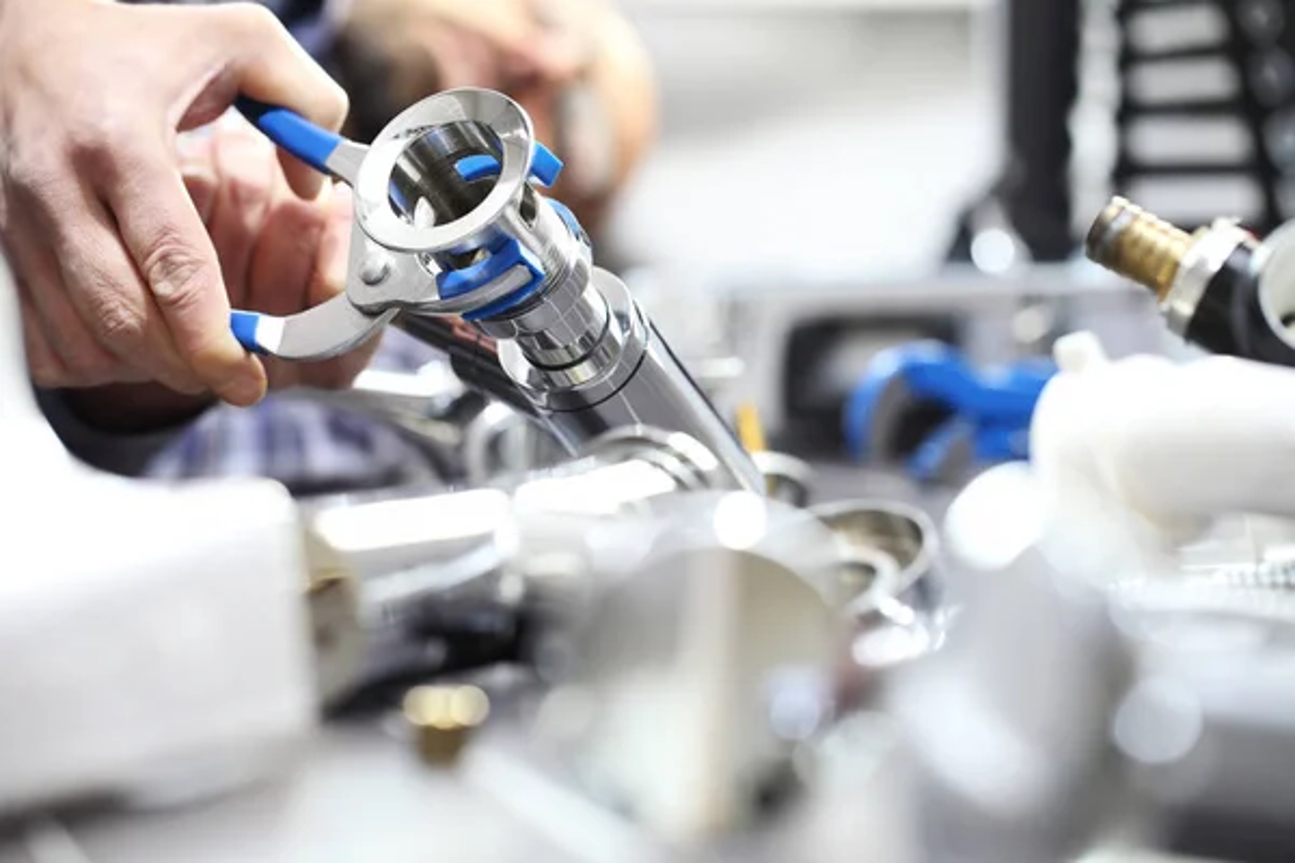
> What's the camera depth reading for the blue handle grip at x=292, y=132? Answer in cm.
The blue handle grip at x=292, y=132 sits about 70.5 centimetres away.
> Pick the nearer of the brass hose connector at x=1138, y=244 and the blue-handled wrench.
That's the blue-handled wrench.
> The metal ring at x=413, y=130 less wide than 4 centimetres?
no
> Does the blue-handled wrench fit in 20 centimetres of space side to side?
yes
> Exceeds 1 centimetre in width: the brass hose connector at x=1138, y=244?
yes
